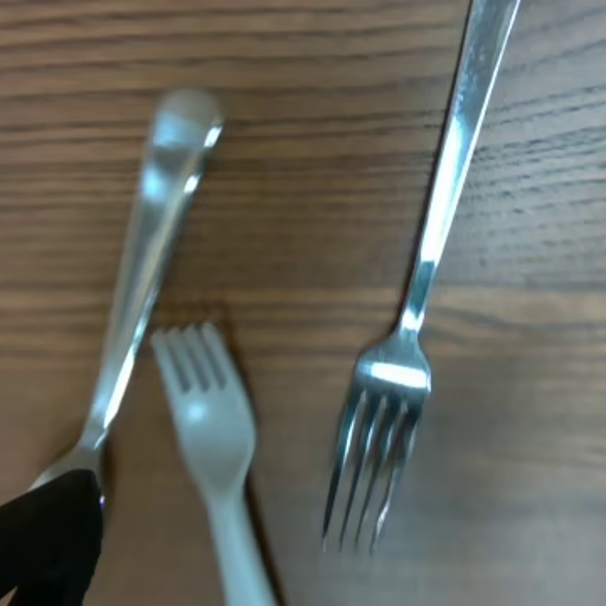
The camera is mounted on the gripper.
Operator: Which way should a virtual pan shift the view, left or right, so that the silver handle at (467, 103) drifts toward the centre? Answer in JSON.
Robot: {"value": "right"}
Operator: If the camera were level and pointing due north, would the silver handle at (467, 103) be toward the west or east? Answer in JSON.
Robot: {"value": "east"}
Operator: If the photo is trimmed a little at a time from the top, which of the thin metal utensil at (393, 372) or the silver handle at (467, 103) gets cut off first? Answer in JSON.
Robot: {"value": "the silver handle"}
